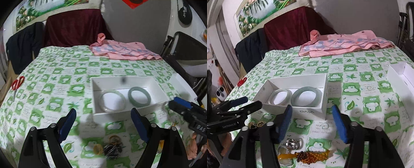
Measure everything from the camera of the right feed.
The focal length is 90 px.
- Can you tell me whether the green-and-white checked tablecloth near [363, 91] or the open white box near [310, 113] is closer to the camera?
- That would be the open white box.
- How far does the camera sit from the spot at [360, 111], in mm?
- It's roughly 148 mm from the lens.
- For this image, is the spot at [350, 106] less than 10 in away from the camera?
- yep
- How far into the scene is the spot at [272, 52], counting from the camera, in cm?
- The spot at [272, 52] sits about 64.9 cm away.
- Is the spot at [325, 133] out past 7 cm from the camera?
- yep
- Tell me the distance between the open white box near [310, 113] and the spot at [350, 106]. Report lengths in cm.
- It comes to 8.4 cm.
